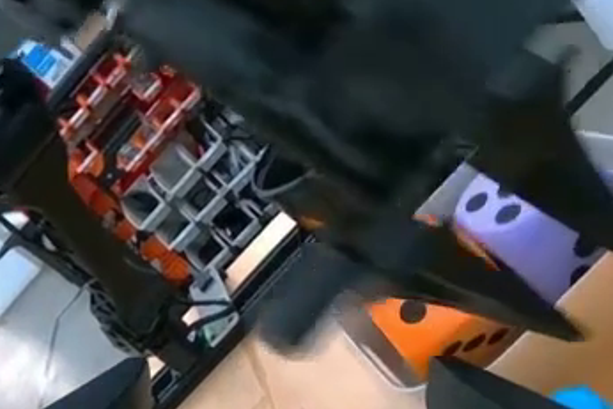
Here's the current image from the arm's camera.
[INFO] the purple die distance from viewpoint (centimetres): 33.9
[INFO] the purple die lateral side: right
